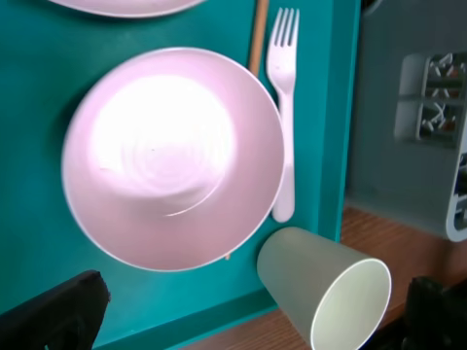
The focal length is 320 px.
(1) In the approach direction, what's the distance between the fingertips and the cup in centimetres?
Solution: ~7.5 centimeters
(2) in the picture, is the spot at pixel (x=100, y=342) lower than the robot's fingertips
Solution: Yes
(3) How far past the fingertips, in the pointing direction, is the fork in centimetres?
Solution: ~17.1 centimeters
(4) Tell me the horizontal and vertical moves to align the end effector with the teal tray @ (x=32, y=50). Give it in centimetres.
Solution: Left by 11.2 centimeters, up by 6.0 centimeters
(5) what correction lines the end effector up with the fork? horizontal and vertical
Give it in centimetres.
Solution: Right by 2.0 centimeters, up by 6.5 centimeters
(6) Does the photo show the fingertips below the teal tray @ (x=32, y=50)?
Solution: Yes
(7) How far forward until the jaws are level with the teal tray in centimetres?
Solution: ~9.8 centimeters
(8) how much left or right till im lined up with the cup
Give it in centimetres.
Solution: Right by 4.5 centimeters
